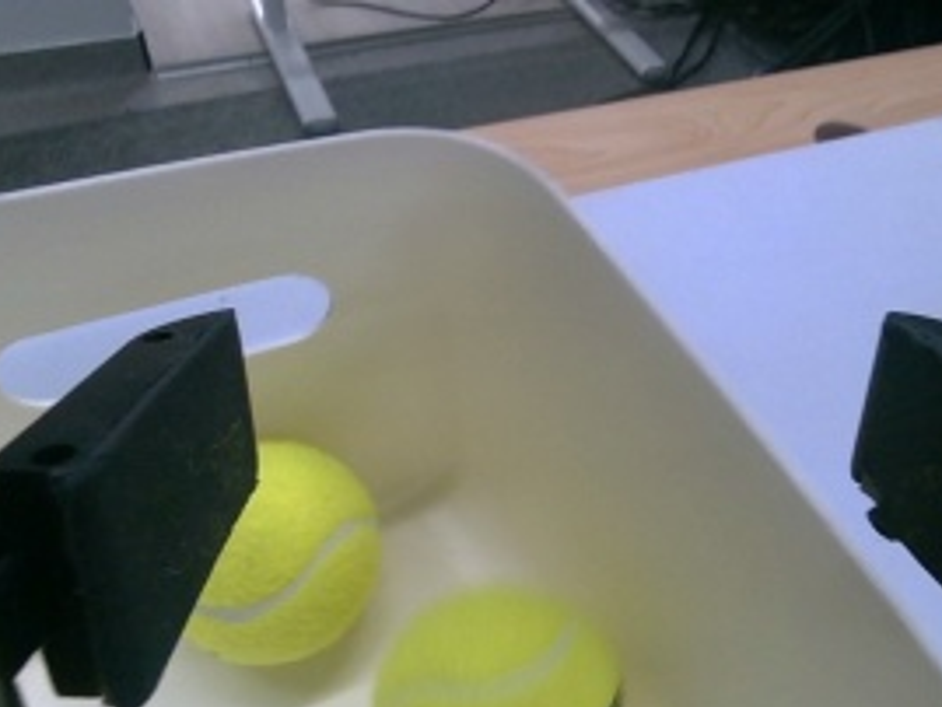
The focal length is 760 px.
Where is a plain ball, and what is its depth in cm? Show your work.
Pixel: (292, 561)
Edges: (258, 663), (339, 461)
Span in the image = sqrt((339 - 258)^2 + (663 - 461)^2) = 218 px
Actual span ≈ 6.2 cm
Depth = focal length * actual span / span in the image = 760 * 6.2 / 218 = 21.6 cm
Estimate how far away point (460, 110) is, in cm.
161.4
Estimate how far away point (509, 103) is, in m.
1.653
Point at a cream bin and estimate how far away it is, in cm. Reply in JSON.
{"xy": [744, 579], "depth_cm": 15.4}
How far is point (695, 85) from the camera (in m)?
1.760
